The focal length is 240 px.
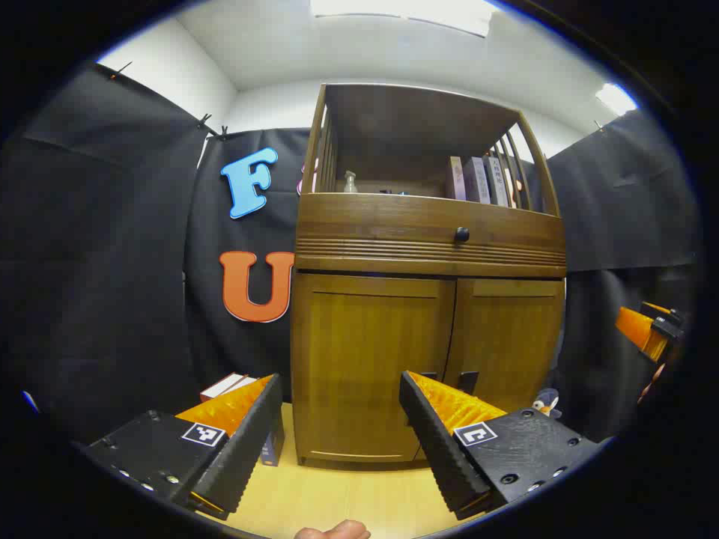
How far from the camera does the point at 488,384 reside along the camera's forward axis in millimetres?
371

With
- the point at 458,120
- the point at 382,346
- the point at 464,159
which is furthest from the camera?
the point at 464,159

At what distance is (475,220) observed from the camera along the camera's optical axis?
376 mm

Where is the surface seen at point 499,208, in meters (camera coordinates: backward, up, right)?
(-0.378, 0.128, 0.260)

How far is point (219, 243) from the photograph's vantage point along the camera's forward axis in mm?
774

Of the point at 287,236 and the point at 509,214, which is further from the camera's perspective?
the point at 287,236

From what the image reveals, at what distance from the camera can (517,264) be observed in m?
0.372

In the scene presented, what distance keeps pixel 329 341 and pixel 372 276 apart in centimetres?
13.5

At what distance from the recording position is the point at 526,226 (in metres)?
0.375

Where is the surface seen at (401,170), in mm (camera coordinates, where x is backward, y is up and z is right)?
(-779, 400, 151)

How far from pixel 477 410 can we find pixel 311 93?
1943mm

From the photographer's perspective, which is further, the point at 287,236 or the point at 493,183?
the point at 287,236

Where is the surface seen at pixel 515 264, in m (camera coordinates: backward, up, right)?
(-0.372, 0.011, 0.286)

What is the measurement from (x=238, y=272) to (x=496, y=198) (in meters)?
0.890

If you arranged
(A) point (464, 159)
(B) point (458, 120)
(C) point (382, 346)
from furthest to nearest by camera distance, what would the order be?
(A) point (464, 159)
(B) point (458, 120)
(C) point (382, 346)

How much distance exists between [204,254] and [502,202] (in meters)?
1.015

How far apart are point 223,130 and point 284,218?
0.630m

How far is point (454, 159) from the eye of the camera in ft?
2.014

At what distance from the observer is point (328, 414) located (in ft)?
1.170

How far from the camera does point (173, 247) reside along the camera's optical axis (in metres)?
0.620

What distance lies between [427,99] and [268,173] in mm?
651

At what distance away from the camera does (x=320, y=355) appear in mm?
359

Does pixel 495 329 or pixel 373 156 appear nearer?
pixel 495 329
